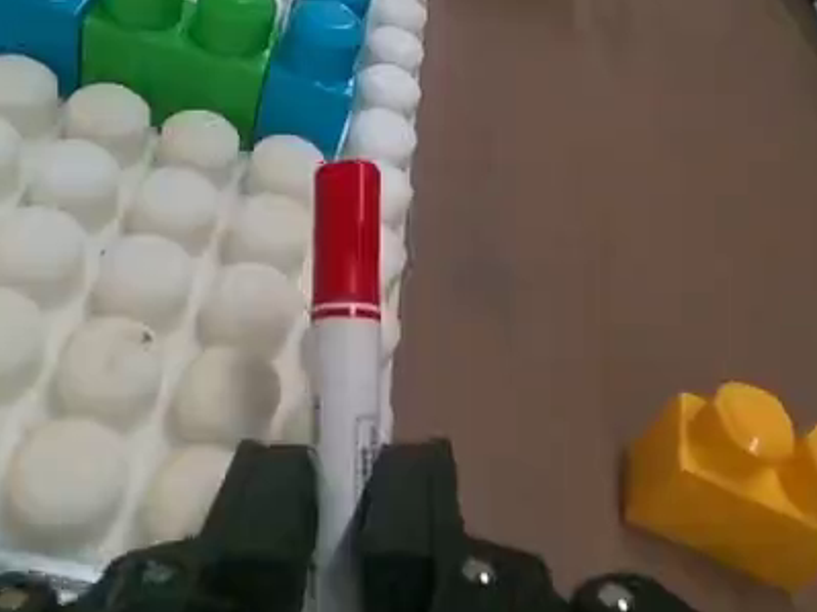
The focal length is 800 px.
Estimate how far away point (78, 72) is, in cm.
27.6
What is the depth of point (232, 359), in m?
0.213
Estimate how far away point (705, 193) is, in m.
0.416
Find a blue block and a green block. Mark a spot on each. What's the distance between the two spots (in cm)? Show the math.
Blue block: at (310, 76), depth: about 27.4 cm
Green block: at (191, 56), depth: about 26.8 cm
Offset across the image: about 4.0 cm
Depth offset = 27.4 - 26.8 = 0.6 cm
Distance = sqrt(offset across the image^2 + depth offset^2) = sqrt(4.0^2 + 0.6^2) = 4.0 cm
